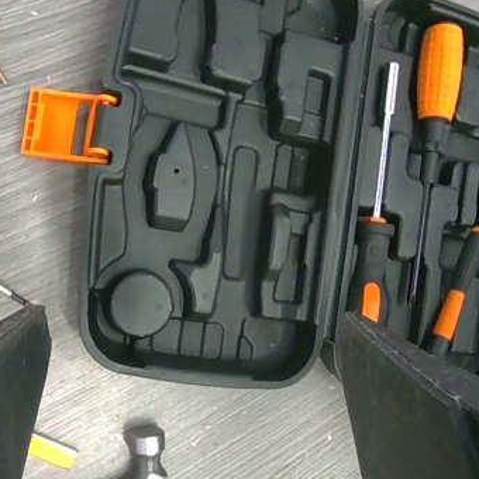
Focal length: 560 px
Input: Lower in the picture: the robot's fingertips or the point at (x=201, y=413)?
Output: the point at (x=201, y=413)
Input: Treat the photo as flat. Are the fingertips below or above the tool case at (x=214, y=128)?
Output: below
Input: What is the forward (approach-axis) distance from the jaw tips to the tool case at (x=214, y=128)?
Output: 0.183 m
